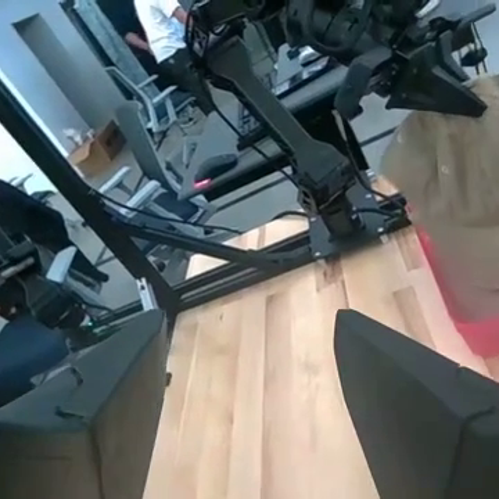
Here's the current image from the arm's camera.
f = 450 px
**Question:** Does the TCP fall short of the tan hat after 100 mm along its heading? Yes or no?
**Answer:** yes

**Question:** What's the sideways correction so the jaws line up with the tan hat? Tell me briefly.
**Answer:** Estimate: 246 mm to the right.

